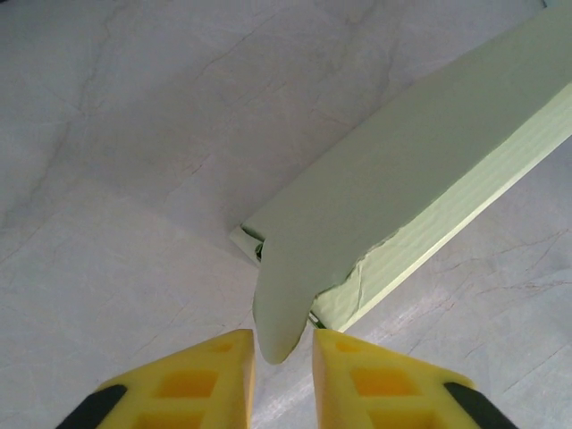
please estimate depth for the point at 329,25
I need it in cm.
22.3
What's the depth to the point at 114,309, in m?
0.204
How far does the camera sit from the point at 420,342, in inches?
9.1
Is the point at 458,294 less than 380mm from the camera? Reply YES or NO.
YES.
